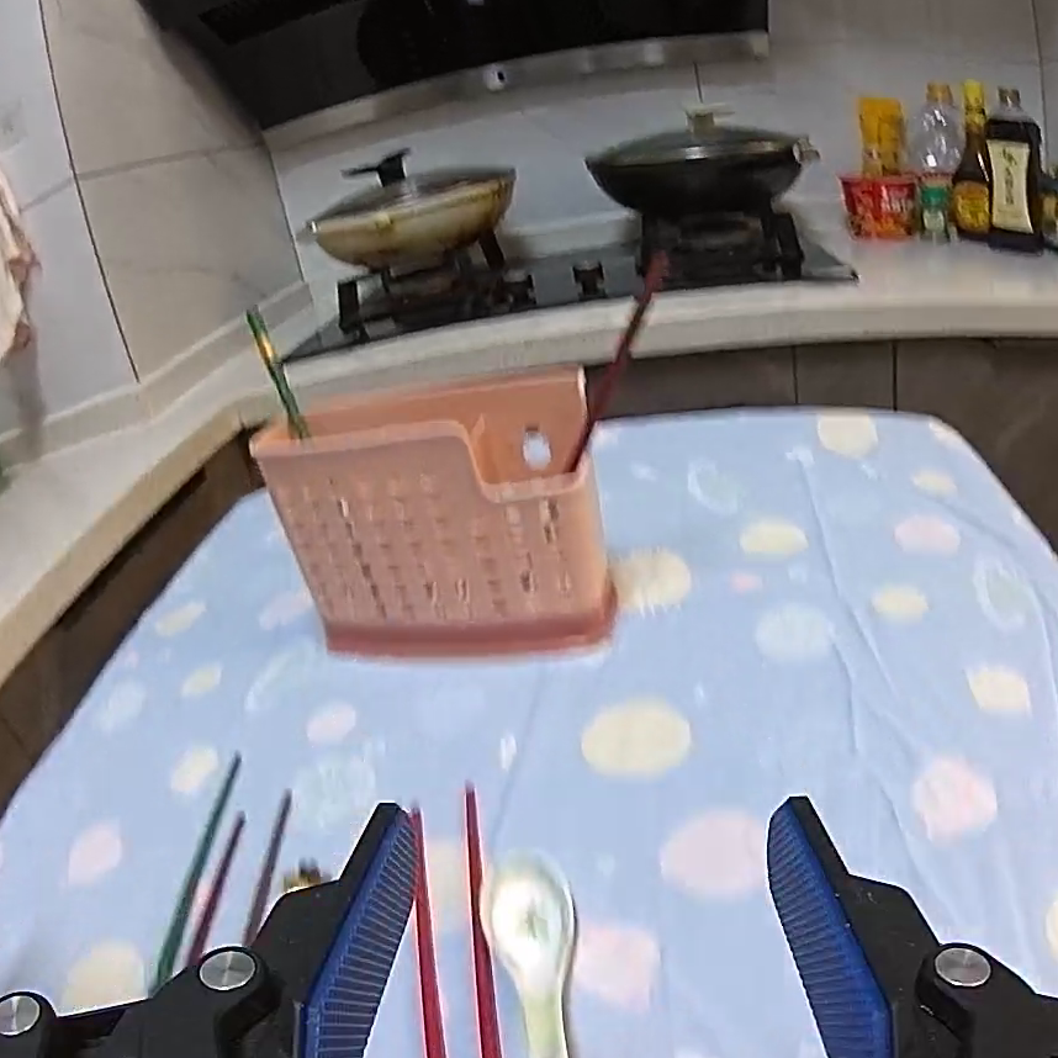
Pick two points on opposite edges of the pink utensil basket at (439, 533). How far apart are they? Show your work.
Actual span ~ 15.9 cm
Opposite edges: (412, 390), (452, 657)
Span in pixels = sqrt((452 - 412)**2 + (657 - 390)**2) = 270 px
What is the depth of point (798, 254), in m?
0.911
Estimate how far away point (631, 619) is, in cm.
45.4
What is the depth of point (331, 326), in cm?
105.3
